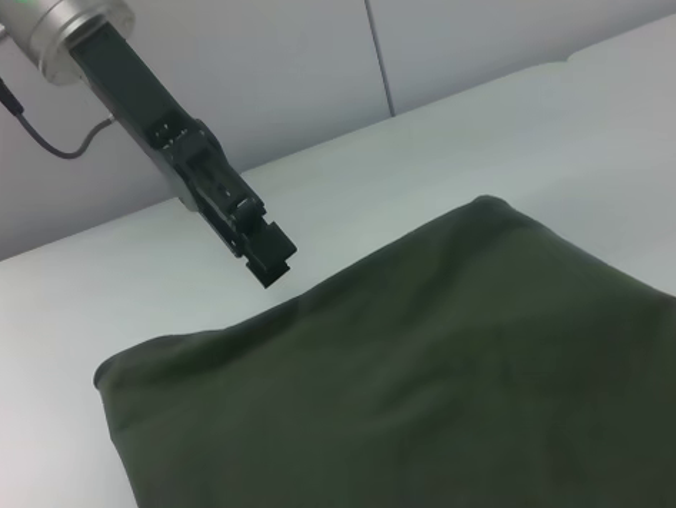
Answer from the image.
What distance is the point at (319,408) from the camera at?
15 inches
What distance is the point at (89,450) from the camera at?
16 inches
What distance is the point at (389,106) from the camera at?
32 inches
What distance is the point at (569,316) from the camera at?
15 inches
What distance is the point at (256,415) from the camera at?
15 inches
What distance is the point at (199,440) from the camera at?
15 inches
